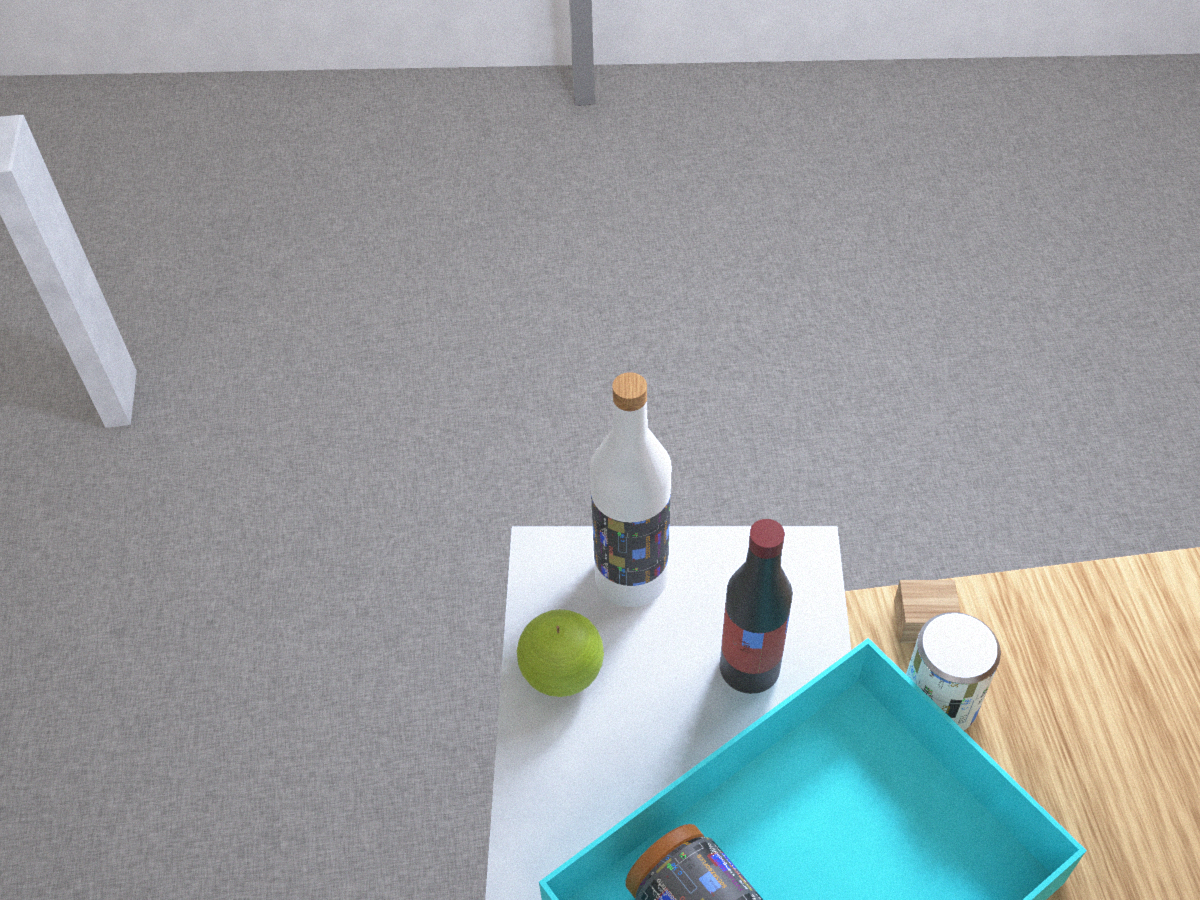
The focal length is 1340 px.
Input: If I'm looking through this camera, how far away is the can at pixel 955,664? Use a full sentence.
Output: The can at pixel 955,664 lies at roughly 1.20 meters from the camera.
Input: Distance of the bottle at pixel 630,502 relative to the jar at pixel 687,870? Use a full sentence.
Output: The vector from the jar at pixel 687,870 to the bottle at pixel 630,502 has a length of 0.33 meters.
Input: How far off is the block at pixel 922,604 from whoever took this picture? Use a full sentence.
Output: The depth of the block at pixel 922,604 is 1.32 meters.
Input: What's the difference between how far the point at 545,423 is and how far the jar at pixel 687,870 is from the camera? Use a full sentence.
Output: Relative to the jar at pixel 687,870, the point at 545,423 is further back by 1.54 meters.
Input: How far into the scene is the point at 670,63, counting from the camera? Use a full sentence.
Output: The point at 670,63 has a depth from the camera of 3.37 meters.
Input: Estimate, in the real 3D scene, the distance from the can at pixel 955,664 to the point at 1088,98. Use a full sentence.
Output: As the crow flies, the can at pixel 955,664 to the point at 1088,98 is 2.46 meters.
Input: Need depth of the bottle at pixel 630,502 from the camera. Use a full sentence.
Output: From where the picture was taken, the bottle at pixel 630,502 is about 1.23 meters away.
